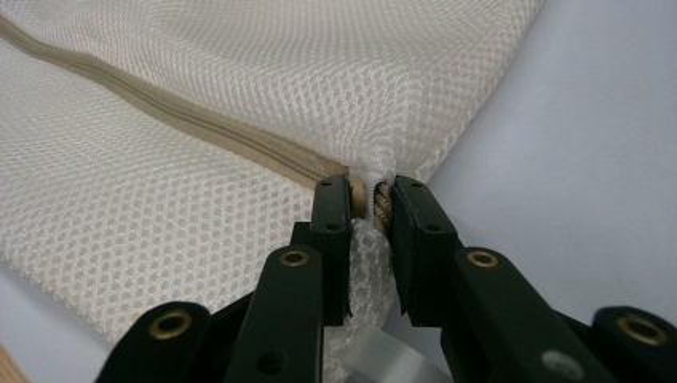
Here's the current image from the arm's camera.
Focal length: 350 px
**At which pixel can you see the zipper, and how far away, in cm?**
200,120, 15cm

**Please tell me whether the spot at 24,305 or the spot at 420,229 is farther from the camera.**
spot at 24,305

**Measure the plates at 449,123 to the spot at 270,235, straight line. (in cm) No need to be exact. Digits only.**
no plates in this image

